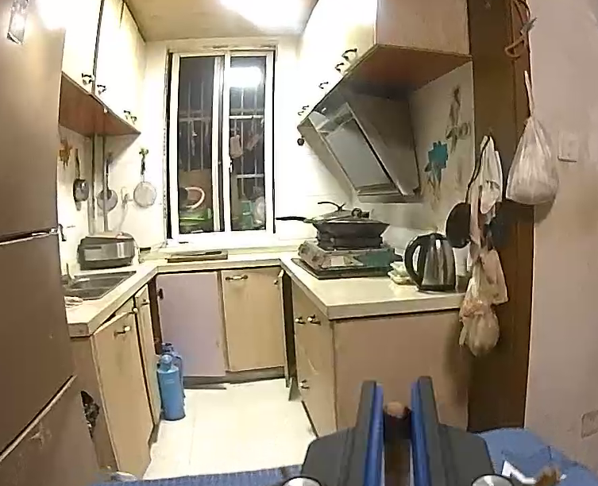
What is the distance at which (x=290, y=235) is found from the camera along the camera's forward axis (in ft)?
11.46

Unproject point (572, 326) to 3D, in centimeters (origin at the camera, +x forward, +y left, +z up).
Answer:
(142.1, -89.8, -27.3)

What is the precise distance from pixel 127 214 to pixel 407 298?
7.631ft

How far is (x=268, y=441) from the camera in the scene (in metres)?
2.25

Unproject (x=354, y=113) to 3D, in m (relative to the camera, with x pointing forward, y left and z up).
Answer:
(2.173, -0.239, 0.590)

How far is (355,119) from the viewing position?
7.238ft

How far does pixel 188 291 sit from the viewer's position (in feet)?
9.70

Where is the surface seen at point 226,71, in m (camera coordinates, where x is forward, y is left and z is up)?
(3.449, 0.570, 1.257)

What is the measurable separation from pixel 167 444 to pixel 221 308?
0.97 metres

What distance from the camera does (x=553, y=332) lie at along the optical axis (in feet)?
4.62

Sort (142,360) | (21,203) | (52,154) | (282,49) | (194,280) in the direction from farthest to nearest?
(282,49) > (194,280) > (142,360) > (52,154) > (21,203)

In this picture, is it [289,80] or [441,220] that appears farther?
[289,80]

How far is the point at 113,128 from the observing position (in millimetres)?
2940

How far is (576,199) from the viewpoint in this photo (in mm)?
1390

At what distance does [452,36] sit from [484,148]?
0.46 meters

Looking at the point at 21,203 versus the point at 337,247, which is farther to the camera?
the point at 337,247

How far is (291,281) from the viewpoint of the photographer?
276.7 cm

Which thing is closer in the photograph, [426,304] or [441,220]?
[426,304]

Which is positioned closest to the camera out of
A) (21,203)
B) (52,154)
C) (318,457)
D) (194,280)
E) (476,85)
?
(318,457)

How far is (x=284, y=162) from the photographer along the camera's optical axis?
3.51 metres

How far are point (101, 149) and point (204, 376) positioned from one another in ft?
5.54

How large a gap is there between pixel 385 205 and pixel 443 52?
3.707 feet

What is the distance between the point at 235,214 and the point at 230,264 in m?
0.66
